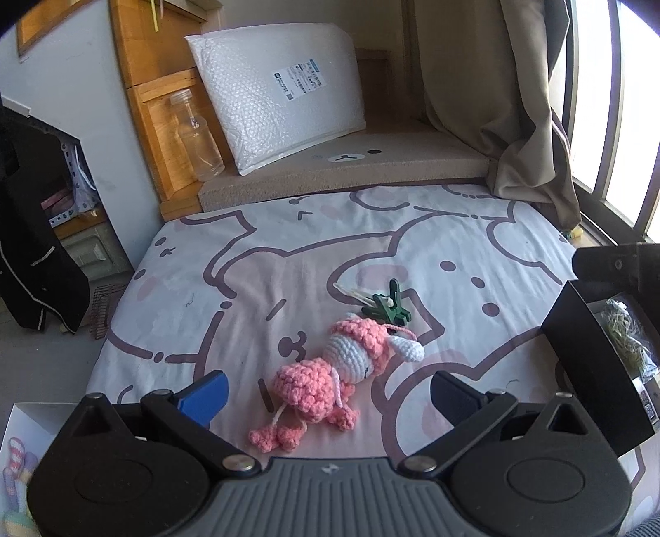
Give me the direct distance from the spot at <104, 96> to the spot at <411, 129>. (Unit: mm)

693 mm

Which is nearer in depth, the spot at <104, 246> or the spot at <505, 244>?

the spot at <505, 244>

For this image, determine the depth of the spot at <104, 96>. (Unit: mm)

333 mm

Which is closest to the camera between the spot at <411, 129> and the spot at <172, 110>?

the spot at <172, 110>

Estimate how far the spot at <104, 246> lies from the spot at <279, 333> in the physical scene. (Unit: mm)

581 mm

